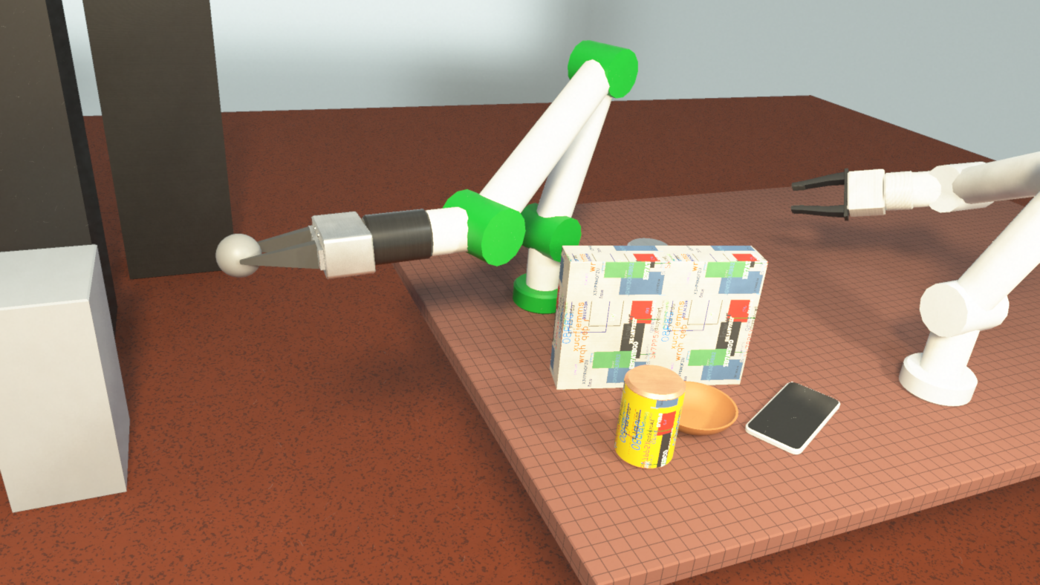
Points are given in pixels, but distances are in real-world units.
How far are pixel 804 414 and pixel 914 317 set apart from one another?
17.85 inches

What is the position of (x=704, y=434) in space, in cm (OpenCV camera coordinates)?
(23.7, 18.3, 101.9)

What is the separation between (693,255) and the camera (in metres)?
1.076

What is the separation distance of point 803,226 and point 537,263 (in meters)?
0.776

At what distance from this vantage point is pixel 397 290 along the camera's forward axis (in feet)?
9.910

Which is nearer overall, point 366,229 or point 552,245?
point 366,229

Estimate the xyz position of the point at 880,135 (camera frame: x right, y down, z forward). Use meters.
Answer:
(2.597, -1.131, 5.709)

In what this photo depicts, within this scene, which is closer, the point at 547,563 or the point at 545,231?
the point at 545,231

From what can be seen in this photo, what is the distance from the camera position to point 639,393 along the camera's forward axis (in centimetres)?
93.2

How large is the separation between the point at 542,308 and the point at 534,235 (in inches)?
4.88

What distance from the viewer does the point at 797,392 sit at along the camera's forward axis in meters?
1.141

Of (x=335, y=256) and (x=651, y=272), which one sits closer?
(x=335, y=256)

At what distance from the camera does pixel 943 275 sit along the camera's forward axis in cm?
158.0

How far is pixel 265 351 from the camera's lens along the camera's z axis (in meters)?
2.573

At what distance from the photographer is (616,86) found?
122.0 cm

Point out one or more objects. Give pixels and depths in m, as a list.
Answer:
- box (654, 312): 1.085 m
- phone (793, 417): 1.083 m

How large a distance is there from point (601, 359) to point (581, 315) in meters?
0.080

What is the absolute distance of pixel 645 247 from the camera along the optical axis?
3.574 ft
